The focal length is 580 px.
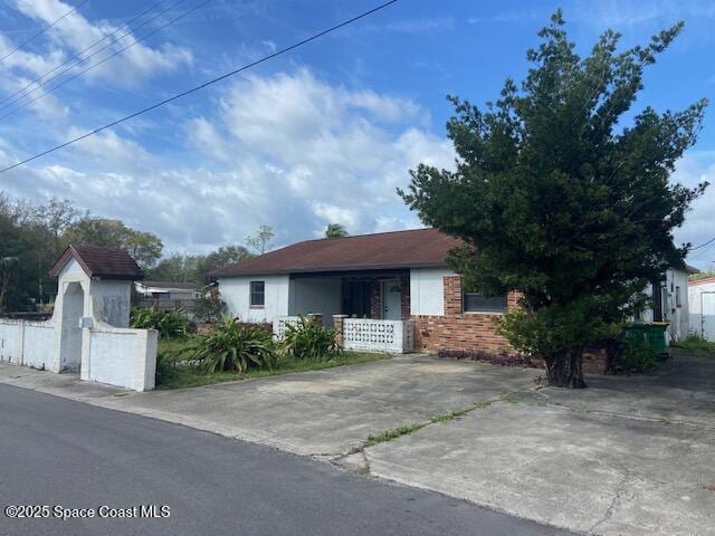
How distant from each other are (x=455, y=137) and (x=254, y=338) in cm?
689

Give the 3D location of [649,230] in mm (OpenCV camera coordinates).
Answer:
(4988, -639, 9922)

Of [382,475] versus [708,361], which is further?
[708,361]

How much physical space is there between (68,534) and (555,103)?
8699 millimetres

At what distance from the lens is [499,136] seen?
9.84m

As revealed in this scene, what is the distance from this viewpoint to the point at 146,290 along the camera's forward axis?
43.1 metres

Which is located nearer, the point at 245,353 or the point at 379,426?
the point at 379,426

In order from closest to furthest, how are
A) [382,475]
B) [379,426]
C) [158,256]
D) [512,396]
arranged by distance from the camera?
[382,475]
[379,426]
[512,396]
[158,256]

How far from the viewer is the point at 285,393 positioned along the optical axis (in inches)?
412

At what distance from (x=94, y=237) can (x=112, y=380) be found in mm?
51126

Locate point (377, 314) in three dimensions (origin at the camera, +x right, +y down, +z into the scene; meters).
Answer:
(0.70, 1.66, 20.86)

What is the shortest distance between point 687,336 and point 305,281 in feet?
48.5

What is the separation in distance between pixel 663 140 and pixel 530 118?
216cm

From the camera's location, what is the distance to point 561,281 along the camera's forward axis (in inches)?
392

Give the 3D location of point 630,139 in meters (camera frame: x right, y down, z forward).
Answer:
(4.38, -2.07, 9.32)

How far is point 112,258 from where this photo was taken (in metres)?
13.8

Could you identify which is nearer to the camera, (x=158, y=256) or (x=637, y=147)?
(x=637, y=147)

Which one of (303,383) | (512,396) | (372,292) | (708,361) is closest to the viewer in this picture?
(512,396)

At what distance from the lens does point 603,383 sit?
11.2 m

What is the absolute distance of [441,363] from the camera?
1433 centimetres

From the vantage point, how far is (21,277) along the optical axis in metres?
30.5

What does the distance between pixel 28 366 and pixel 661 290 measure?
19268mm

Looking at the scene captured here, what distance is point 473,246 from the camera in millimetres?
11578
